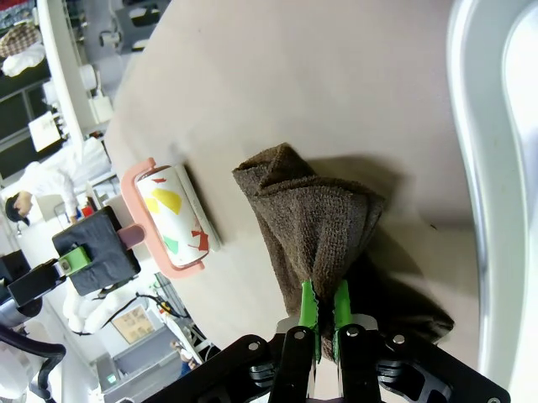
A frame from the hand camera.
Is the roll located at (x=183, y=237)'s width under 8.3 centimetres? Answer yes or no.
Yes

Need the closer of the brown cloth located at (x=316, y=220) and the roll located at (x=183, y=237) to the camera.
brown cloth

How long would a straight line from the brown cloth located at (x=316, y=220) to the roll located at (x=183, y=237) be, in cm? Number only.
20.5

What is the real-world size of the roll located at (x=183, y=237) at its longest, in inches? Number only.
4.0

